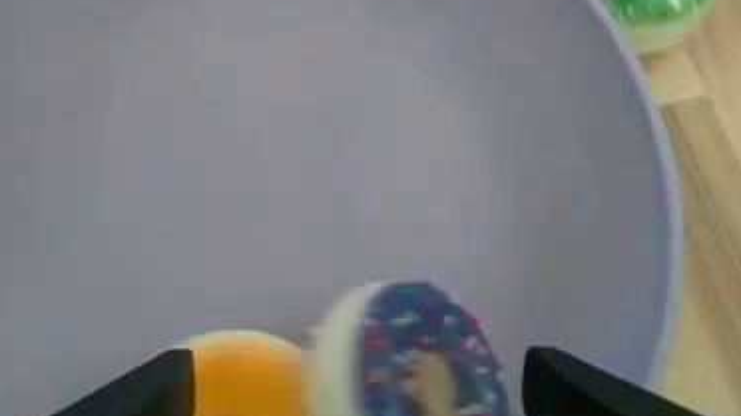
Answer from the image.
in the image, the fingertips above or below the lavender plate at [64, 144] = below
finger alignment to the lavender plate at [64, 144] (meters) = left 0.070, then up 0.030
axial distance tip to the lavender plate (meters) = 0.065
